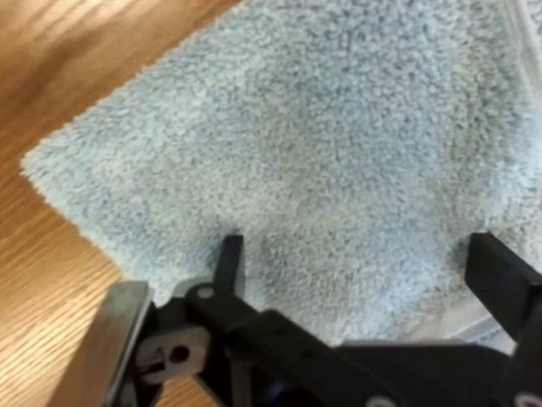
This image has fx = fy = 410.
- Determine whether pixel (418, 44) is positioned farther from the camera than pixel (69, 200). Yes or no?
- no
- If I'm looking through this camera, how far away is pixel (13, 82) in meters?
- 0.155 meters
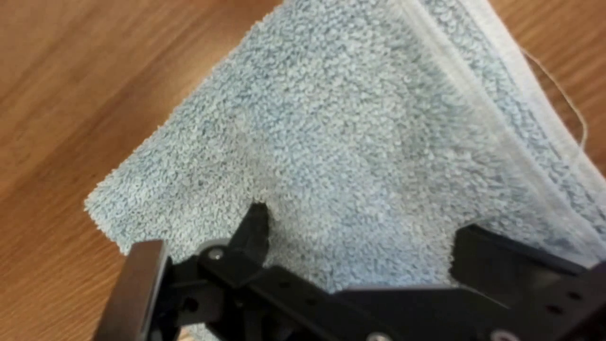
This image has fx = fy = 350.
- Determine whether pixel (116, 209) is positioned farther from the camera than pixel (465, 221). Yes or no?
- yes
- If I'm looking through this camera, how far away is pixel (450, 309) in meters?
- 0.088 meters
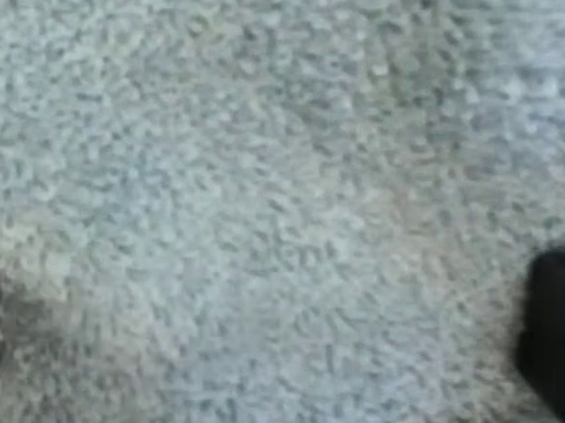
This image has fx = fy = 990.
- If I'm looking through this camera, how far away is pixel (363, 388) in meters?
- 0.183 meters
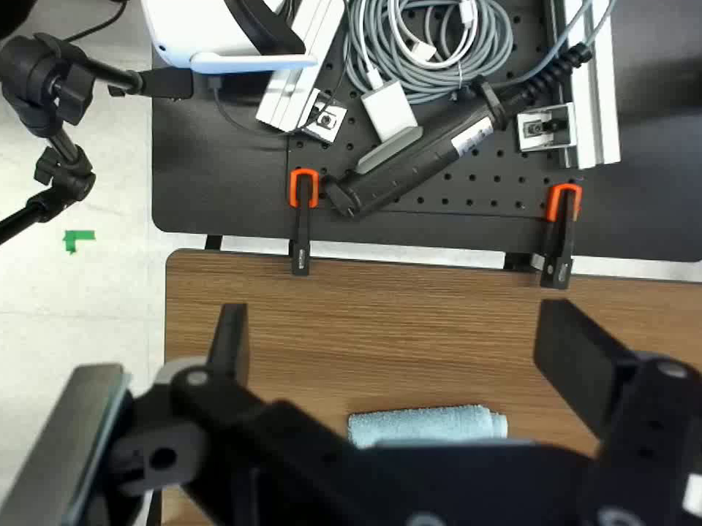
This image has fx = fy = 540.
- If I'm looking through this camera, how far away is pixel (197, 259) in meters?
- 0.577 meters
